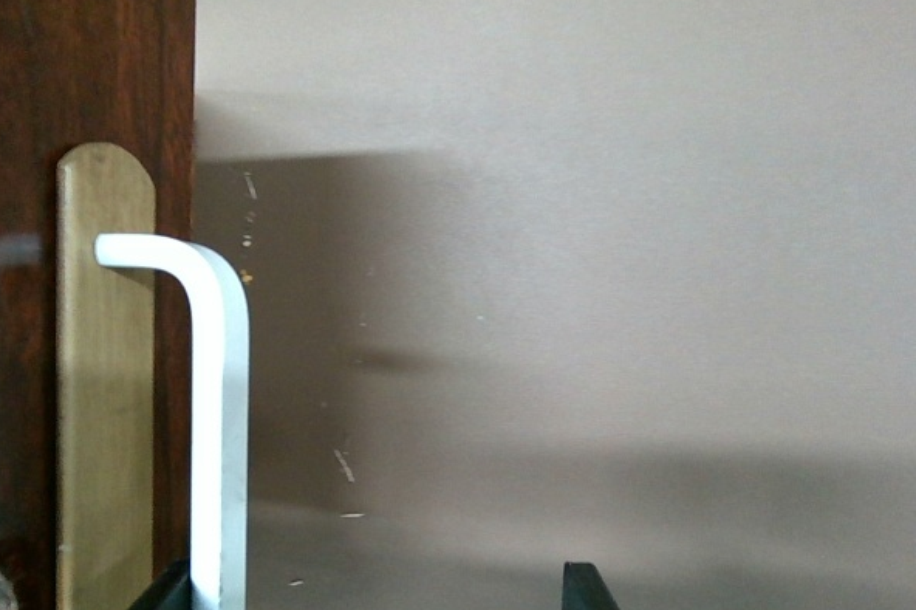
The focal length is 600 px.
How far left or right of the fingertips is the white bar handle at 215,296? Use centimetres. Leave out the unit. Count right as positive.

-3.4

